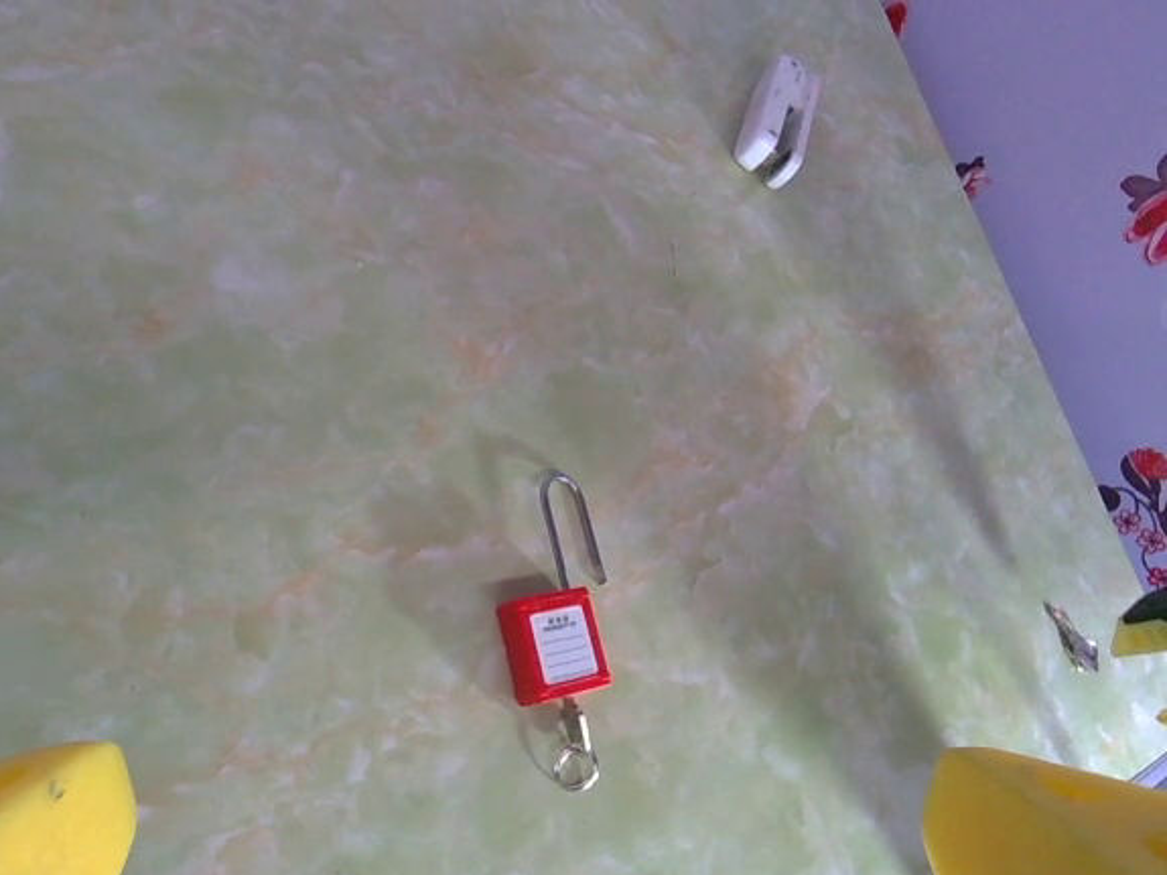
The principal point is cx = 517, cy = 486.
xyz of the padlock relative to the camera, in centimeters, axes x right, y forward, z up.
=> 1.4, 34.4, -6.2
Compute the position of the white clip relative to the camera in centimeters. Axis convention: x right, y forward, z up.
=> 17.3, 53.0, 24.3
